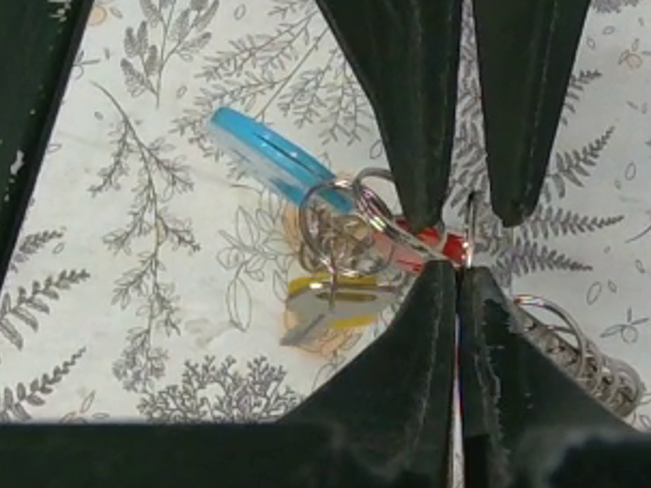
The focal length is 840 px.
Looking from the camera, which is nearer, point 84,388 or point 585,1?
point 585,1

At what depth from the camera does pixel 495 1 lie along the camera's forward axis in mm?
162

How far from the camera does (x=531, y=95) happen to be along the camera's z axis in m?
0.149

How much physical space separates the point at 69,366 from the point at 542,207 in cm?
18.6

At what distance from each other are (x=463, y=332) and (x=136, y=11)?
11.77 inches

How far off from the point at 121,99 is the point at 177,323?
9.9 cm

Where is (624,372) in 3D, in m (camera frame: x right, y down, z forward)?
(0.112, 0.049, 0.308)

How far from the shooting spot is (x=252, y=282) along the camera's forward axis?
32.4 centimetres

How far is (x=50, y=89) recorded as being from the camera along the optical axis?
356mm

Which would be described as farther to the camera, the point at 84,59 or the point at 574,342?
the point at 84,59

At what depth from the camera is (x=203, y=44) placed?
0.365 meters

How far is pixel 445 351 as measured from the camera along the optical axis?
0.340ft

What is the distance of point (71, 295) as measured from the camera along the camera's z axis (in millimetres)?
322

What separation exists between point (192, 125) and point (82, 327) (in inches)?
3.52

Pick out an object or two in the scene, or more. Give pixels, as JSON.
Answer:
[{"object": "keyring", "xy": [344, 205]}]

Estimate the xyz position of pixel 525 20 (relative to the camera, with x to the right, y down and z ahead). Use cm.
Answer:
(3.6, -4.1, 14.8)

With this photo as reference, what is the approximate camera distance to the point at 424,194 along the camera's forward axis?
0.153 meters
